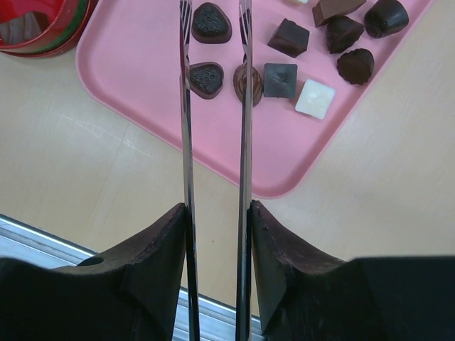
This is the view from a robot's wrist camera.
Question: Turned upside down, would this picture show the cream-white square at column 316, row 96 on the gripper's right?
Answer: no

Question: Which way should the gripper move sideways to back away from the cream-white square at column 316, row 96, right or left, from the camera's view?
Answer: left

